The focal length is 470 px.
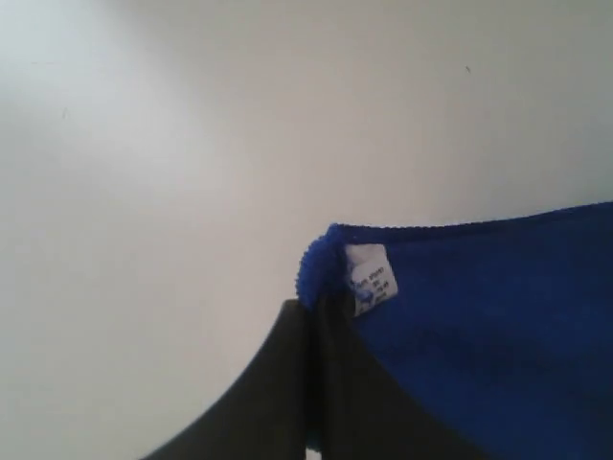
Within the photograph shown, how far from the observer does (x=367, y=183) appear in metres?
0.36

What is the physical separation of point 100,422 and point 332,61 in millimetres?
333

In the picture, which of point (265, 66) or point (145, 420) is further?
point (265, 66)

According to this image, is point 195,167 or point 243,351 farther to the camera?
point 195,167

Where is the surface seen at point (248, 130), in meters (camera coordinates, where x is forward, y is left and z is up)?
(0.404, 0.048, 0.067)

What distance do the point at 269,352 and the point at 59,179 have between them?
40.0 cm

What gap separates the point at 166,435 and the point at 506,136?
0.32 metres

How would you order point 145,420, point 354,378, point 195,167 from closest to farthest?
point 354,378
point 145,420
point 195,167

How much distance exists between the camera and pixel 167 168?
0.41 m

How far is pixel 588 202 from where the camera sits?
0.32 metres

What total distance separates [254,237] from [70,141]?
0.692ft

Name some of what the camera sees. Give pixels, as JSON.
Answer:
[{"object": "small white tag", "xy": [373, 278]}]

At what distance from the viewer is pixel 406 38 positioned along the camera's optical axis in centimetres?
40.7

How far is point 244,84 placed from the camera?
0.42 metres

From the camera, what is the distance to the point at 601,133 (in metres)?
0.34

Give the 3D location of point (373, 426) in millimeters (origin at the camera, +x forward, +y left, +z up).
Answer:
(66, -9, -30)

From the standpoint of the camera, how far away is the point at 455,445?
61mm

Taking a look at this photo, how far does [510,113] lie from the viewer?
1.180ft
